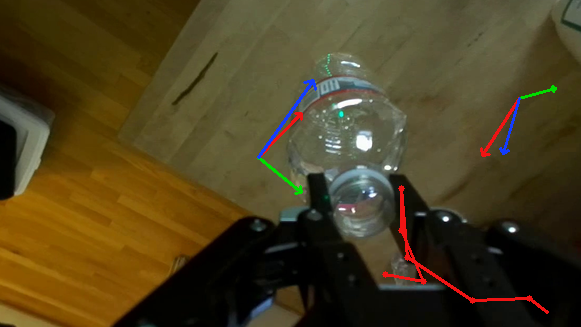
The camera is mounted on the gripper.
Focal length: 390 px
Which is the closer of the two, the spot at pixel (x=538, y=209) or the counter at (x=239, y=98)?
counter at (x=239, y=98)

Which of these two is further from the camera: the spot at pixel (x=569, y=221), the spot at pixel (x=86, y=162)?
spot at pixel (x=86, y=162)

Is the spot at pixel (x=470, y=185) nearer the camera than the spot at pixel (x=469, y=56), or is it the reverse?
spot at pixel (x=469, y=56)

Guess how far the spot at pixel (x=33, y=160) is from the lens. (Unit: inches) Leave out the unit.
55.3

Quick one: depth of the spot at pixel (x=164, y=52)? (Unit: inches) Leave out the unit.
52.5

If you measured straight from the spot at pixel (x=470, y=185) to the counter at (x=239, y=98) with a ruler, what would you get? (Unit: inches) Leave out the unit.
12.3

